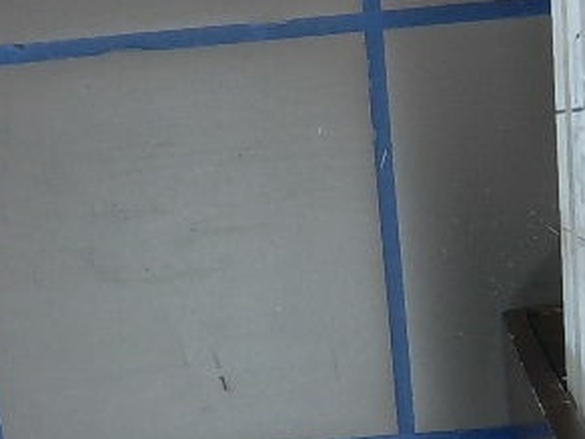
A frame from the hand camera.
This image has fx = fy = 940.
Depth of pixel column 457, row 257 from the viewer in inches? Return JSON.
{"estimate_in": 20}
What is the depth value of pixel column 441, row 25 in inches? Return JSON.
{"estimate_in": 19}
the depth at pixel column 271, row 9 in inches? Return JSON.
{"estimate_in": 20}
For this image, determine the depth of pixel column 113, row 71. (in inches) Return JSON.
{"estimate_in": 20}
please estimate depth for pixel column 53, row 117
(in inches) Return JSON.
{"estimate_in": 21}
